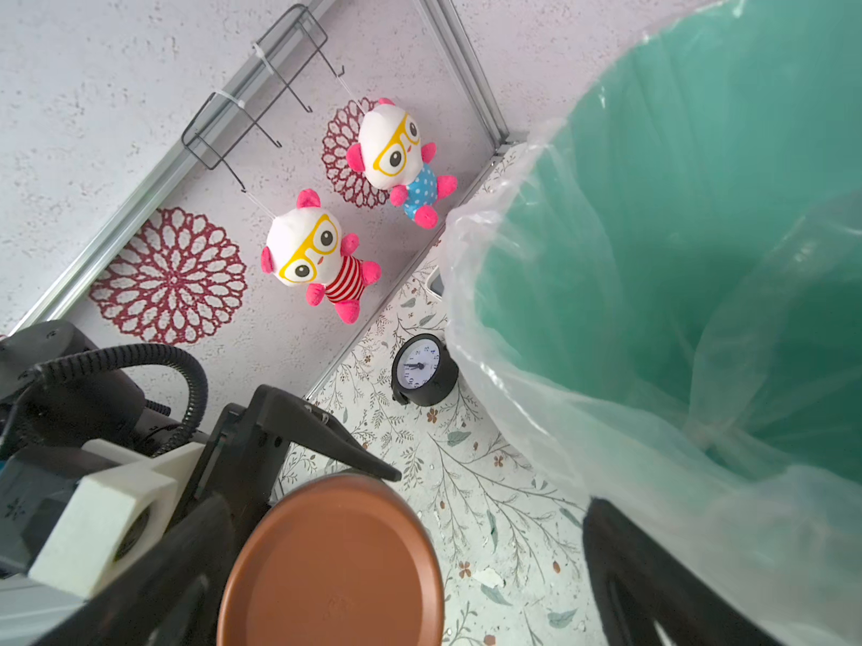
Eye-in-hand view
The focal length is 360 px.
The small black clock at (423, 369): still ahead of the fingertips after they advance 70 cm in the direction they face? No
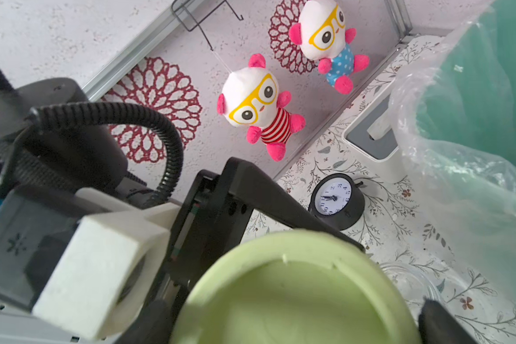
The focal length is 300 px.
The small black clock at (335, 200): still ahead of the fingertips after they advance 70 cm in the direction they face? No
